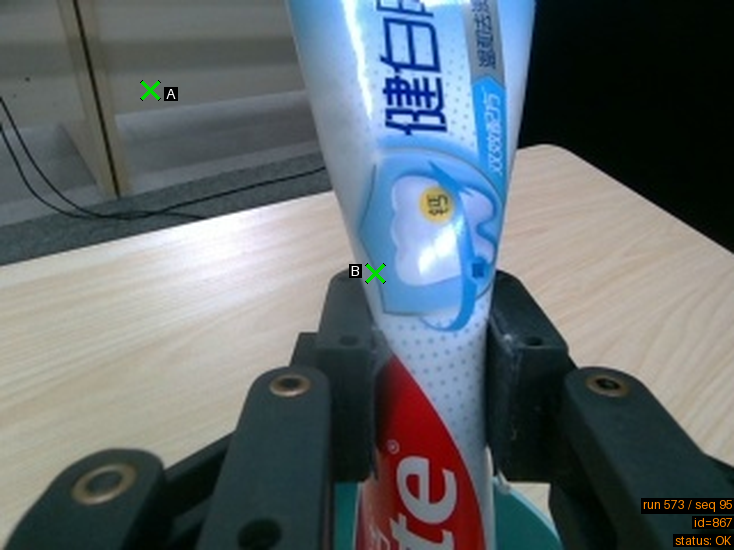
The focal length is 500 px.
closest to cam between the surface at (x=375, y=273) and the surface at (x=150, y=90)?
surface at (x=375, y=273)
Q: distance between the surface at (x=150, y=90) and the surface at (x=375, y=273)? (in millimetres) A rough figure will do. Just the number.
1449
